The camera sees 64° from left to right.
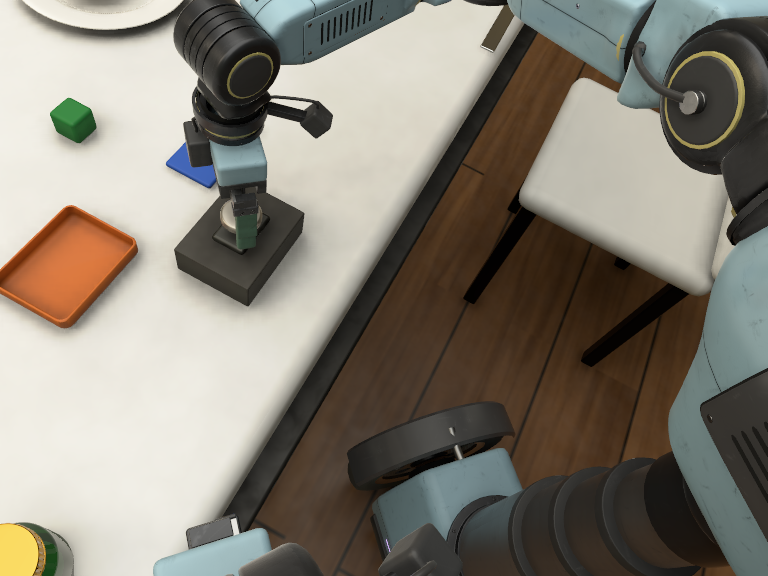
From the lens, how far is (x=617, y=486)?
2.096 feet

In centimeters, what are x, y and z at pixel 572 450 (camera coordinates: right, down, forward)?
(47.4, 40.8, 153.6)

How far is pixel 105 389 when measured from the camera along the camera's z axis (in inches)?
26.08

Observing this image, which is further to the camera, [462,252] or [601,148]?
[462,252]

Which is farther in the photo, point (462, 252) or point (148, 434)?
point (462, 252)

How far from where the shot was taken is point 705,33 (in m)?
0.397

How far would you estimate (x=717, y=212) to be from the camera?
132.2 centimetres

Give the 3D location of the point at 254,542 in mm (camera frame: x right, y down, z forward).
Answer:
(-55, 108, 260)

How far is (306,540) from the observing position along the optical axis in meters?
1.323

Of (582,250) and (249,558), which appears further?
(582,250)

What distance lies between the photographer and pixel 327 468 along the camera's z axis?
1403mm

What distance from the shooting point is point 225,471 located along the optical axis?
648mm

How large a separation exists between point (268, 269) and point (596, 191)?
82.2cm

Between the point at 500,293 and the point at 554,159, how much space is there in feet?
1.662

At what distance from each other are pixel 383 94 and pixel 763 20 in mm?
635

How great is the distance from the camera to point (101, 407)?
653mm

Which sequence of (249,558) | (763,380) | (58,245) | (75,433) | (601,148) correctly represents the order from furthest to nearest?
(601,148)
(58,245)
(75,433)
(763,380)
(249,558)

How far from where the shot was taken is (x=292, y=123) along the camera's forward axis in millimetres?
889

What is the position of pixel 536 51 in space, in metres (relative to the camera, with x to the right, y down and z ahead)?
(0.562, -0.872, 2.254)

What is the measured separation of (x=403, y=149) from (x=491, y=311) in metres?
0.867

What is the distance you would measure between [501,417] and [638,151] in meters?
0.673

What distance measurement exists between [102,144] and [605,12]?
0.642 meters

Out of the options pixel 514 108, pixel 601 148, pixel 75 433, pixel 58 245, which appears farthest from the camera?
pixel 514 108
